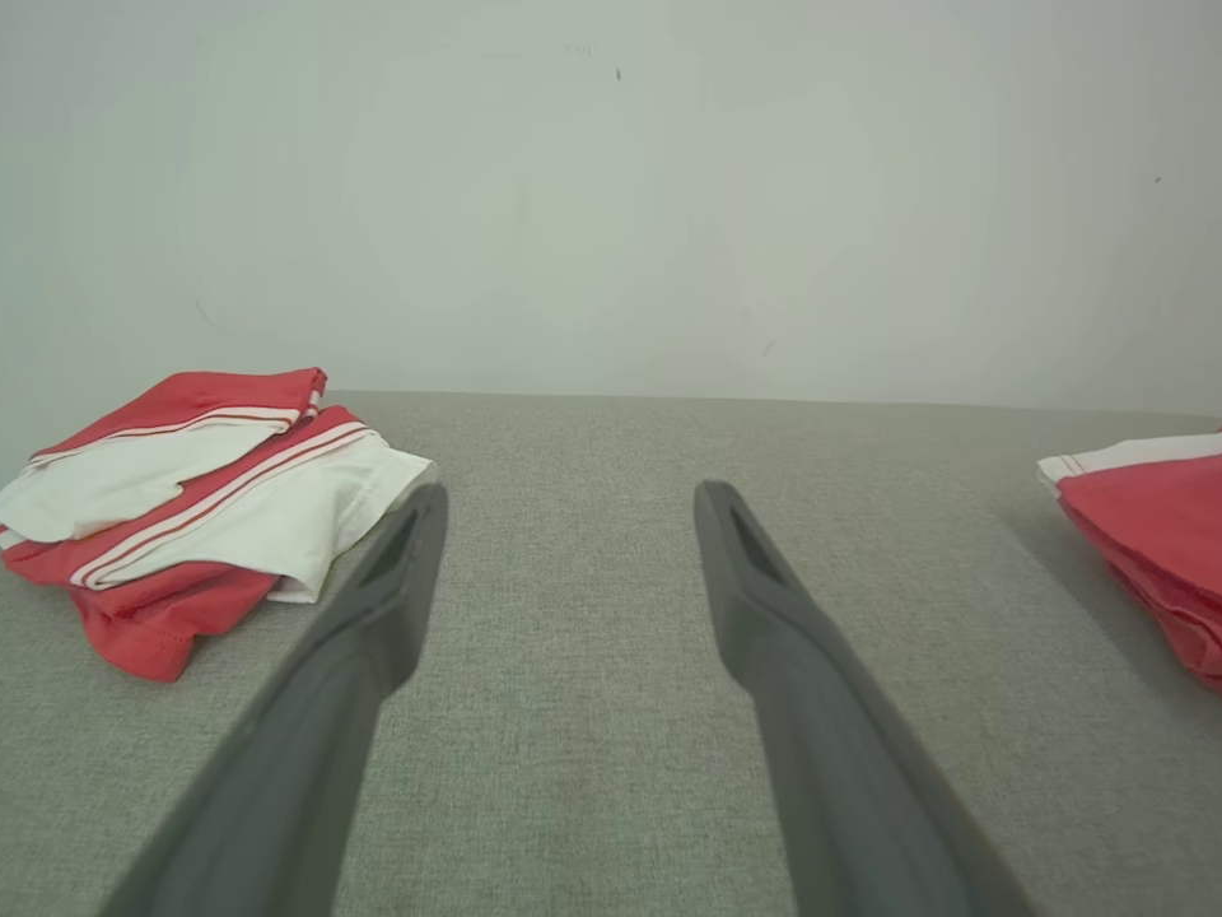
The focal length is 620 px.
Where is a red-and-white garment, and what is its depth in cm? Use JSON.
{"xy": [186, 513], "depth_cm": 29.4}
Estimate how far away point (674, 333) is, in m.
0.657
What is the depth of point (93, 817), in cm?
19.4
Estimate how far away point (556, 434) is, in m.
0.421
